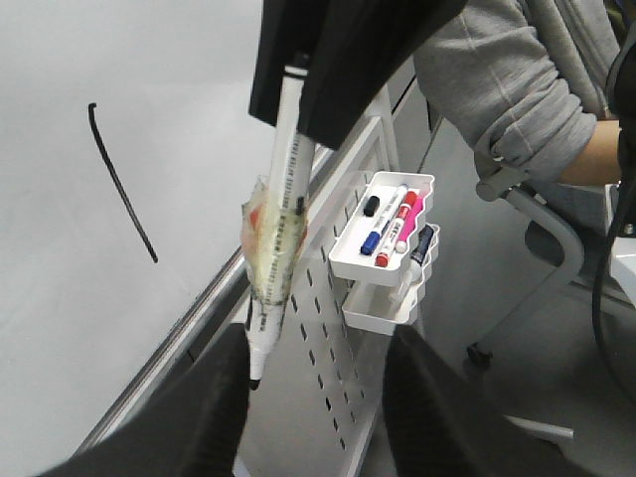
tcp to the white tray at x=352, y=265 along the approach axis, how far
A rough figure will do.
40 centimeters
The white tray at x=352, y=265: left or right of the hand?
right
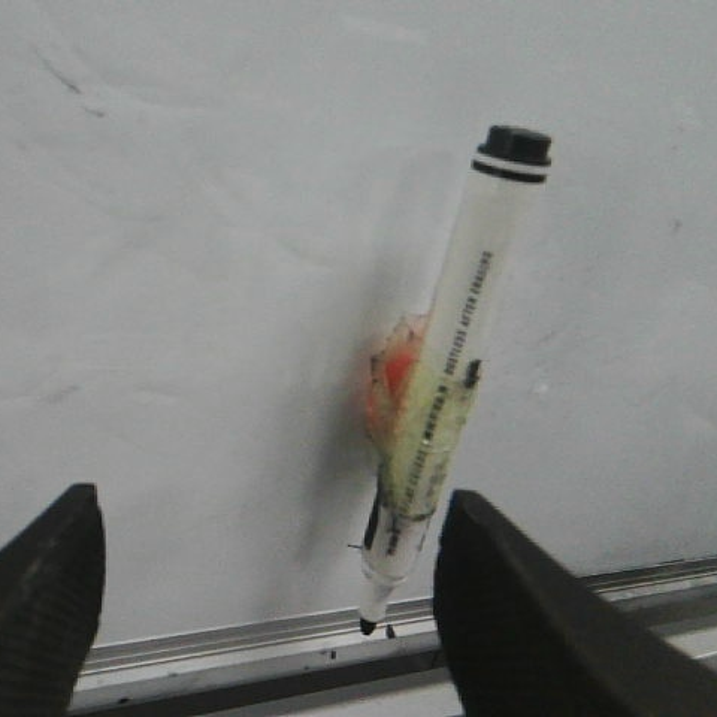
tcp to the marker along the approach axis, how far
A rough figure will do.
5 centimeters
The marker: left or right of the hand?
right
